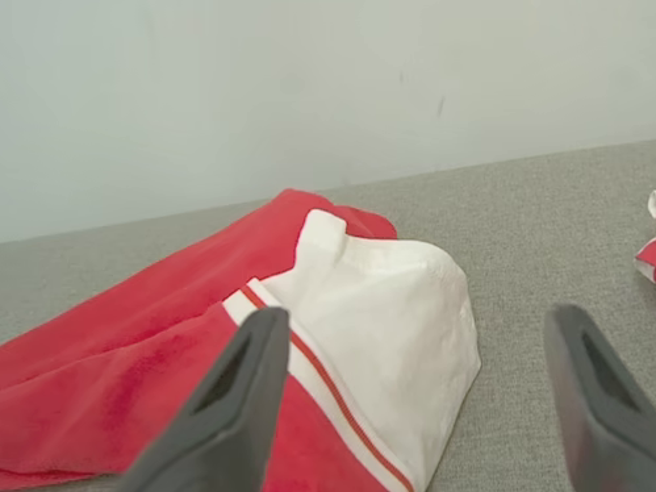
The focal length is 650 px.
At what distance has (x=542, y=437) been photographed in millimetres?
254

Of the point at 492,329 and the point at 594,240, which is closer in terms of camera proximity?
the point at 492,329

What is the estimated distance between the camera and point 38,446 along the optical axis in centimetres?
31.7

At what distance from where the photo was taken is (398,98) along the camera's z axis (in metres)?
0.63

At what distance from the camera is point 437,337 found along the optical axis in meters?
0.27

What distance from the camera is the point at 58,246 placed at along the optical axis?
21.91 inches

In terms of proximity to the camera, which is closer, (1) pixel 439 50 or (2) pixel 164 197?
(1) pixel 439 50

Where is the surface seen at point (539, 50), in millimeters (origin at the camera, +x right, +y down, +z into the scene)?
(195, -182, 576)

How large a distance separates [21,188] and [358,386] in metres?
0.66

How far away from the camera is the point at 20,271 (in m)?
0.53

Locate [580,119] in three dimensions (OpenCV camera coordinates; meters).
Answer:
(0.246, -0.125, 0.602)

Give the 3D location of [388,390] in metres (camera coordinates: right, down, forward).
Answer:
(0.023, 0.055, 0.245)

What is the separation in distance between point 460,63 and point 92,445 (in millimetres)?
455

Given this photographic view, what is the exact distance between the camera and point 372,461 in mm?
229

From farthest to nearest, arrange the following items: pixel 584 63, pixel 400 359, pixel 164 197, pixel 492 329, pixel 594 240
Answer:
pixel 164 197 → pixel 584 63 → pixel 594 240 → pixel 492 329 → pixel 400 359

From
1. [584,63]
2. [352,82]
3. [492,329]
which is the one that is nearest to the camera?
[492,329]

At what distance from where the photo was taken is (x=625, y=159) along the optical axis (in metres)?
0.44

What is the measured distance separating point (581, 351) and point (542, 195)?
13.60 inches

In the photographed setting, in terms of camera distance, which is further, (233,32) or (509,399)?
(233,32)

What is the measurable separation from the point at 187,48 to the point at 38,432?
1.420 feet

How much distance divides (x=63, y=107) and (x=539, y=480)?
2.091 feet

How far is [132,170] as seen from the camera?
0.74 meters

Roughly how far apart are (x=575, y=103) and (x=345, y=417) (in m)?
0.48
